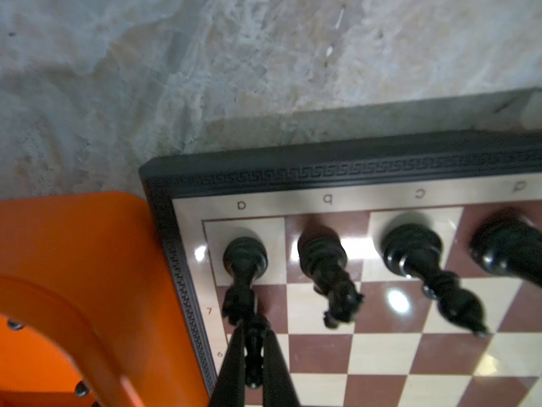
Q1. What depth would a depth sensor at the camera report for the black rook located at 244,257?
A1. 8.5 centimeters.

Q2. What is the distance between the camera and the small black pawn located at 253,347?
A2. 7.9 centimeters.

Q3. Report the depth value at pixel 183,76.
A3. 8.1 centimeters.

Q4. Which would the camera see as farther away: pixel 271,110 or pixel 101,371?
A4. Pixel 271,110.

